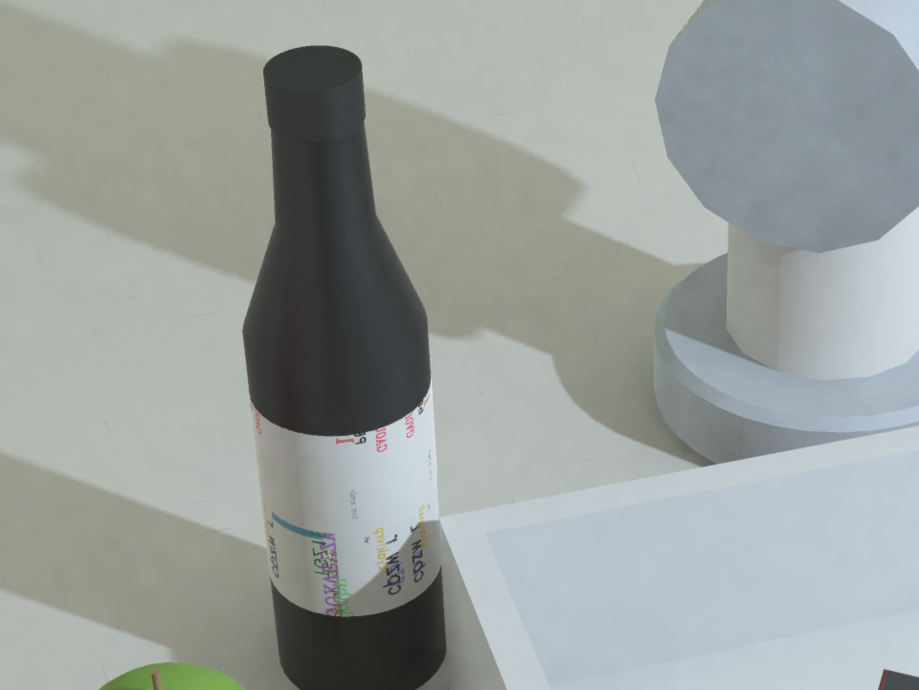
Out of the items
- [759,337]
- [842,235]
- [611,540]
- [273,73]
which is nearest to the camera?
[273,73]

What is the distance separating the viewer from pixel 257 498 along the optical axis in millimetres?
944

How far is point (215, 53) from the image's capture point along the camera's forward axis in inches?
49.41

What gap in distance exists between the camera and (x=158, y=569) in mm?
910

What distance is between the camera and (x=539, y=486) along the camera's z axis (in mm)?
942

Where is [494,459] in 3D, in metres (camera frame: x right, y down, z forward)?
(0.014, 0.045, 0.958)

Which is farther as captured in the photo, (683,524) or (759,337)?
(759,337)

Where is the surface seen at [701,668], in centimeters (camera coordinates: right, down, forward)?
(8.4, 11.2, 84.8)

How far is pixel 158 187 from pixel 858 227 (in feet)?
1.30

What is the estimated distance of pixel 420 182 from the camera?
3.731 ft

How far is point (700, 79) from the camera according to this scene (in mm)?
862

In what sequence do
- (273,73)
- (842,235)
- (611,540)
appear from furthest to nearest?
(842,235) > (611,540) > (273,73)

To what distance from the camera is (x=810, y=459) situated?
32.48 inches

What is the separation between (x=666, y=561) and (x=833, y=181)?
0.488 ft

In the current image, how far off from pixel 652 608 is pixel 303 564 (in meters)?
0.12

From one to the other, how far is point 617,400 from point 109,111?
13.85 inches

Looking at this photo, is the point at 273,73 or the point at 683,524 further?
the point at 683,524

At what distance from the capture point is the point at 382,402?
778 millimetres

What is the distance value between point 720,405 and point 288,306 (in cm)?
22.5

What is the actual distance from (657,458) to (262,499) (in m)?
0.20

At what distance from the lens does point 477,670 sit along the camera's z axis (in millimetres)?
785

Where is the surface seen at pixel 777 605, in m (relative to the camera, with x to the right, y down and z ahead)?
(0.111, 0.090, 0.850)

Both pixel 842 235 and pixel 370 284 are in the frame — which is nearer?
pixel 370 284
